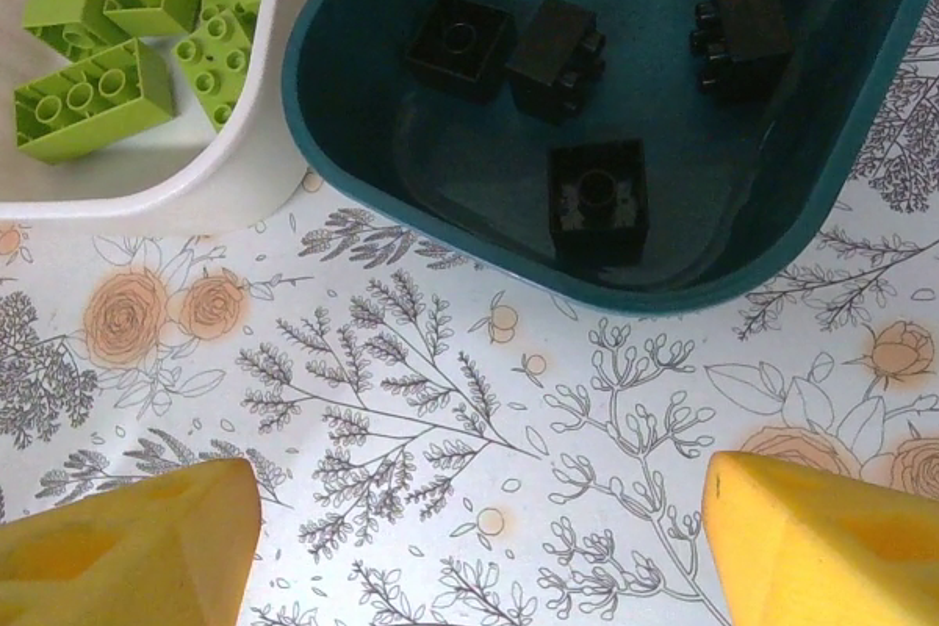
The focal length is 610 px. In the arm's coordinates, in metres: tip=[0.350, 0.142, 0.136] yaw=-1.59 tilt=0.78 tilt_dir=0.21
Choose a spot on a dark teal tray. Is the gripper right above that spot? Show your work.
Dark teal tray: at (745, 180)
Spot straight below the gripper: (556, 467)
Error right in the picture ≈ 0.072 m
Error up in the picture ≈ 0.094 m
Picture right, in the arm's axes = (cos(yaw), sin(yaw)) = (cos(-1.59), sin(-1.59)) = (-0.019, -1.000)
Picture up, in the arm's axes = (-sin(yaw), cos(yaw)) = (1.000, -0.019)
Move = error right × picture right + error up × picture up = 0.072 × (-0.019, -1.000) + 0.094 × (1.000, -0.019) = (0.093, -0.074) m
New position = tip + move = (0.350, 0.142) + (0.093, -0.074) = (0.443, 0.068) m
Distance to move = √(0.093² + (-0.074)²) = 0.119 m
Lined up (within 0.02 m)? 0.119 ≥ 0.02, so no
